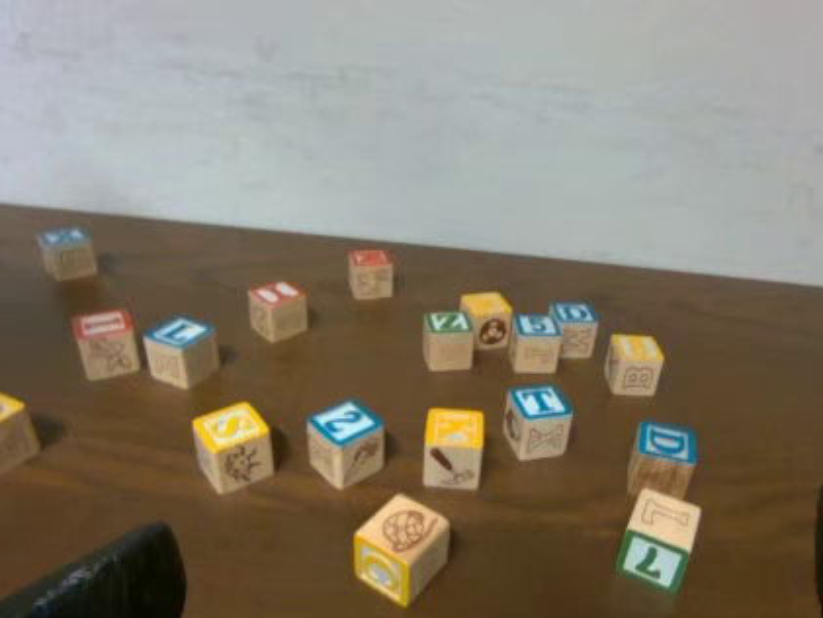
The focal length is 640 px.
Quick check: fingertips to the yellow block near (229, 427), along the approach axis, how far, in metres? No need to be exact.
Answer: 0.20m.
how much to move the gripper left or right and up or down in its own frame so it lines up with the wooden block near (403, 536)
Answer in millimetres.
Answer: 40mm to the left; 114mm down.
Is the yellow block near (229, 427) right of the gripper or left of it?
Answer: Left.
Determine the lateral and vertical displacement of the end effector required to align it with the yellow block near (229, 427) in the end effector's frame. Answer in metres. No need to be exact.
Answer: 0.13m to the left; 0.10m down.
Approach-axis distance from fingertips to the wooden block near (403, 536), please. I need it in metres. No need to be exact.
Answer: 0.14m.
